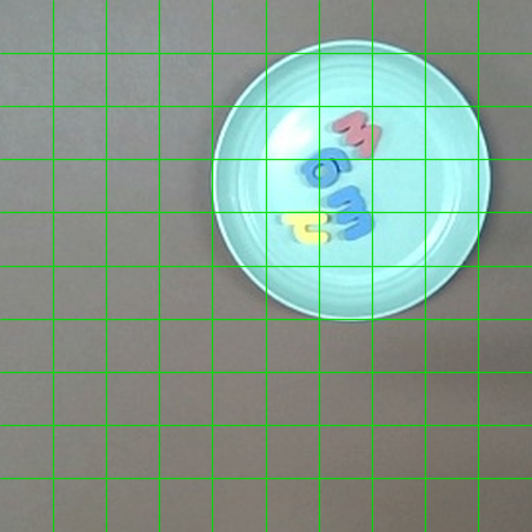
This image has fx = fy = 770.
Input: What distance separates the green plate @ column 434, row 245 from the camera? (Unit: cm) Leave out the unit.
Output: 57.0
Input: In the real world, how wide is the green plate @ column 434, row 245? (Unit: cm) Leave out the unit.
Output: 20.2
